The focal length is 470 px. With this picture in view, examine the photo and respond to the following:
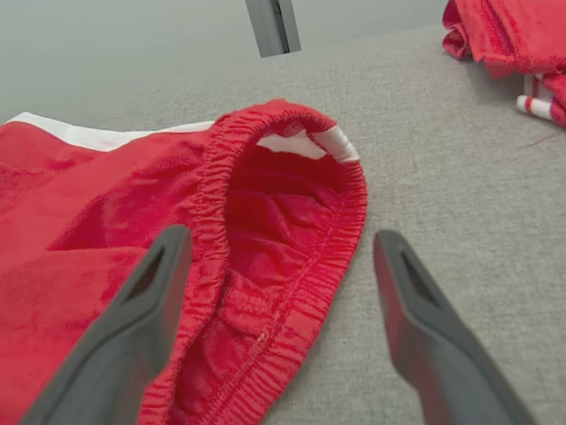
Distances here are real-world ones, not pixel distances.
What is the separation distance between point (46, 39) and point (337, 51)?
1.816 ft

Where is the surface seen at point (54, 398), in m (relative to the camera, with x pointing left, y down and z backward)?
(0.032, 0.026, -0.064)

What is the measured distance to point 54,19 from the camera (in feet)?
2.283

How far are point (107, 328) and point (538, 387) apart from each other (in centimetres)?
12.9

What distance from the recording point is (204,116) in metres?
0.319

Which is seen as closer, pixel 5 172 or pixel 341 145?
pixel 341 145

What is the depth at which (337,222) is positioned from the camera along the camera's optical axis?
193mm

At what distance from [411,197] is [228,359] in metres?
0.109

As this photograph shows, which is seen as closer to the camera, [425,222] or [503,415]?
[503,415]

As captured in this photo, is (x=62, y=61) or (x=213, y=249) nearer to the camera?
(x=213, y=249)

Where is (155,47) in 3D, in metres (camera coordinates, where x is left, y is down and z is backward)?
(0.196, -0.253, -0.709)

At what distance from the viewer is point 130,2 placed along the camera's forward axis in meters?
0.669

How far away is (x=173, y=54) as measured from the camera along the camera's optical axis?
71.2 cm

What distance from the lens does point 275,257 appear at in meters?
0.182

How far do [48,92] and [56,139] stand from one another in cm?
55.3

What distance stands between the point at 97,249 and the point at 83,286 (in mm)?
16

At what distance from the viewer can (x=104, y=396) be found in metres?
0.066

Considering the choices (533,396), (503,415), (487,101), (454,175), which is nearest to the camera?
(503,415)

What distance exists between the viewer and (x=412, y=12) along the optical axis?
642 millimetres

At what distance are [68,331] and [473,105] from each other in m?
0.230

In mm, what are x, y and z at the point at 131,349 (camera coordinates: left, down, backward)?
(25, 22, -75)

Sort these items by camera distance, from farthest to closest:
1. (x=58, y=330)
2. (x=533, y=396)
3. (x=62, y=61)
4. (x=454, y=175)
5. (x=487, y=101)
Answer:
(x=62, y=61), (x=487, y=101), (x=454, y=175), (x=58, y=330), (x=533, y=396)

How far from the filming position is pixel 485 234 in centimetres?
18.5
